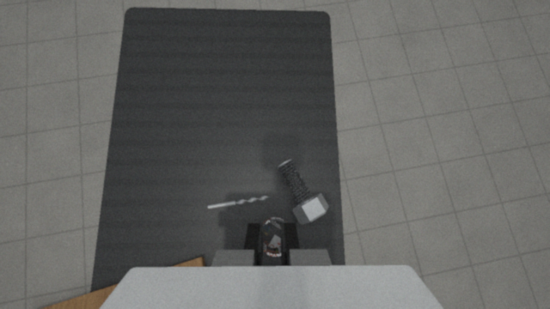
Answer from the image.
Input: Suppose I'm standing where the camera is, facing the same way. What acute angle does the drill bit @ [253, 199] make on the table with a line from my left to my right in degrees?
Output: Approximately 9 degrees
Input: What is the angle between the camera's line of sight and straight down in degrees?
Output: Approximately 11 degrees
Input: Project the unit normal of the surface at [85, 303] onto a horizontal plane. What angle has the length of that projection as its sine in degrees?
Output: Approximately 25 degrees
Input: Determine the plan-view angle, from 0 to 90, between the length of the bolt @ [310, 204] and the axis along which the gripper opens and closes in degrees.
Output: Approximately 60 degrees
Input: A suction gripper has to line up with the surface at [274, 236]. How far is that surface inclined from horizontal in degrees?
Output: Approximately 0 degrees
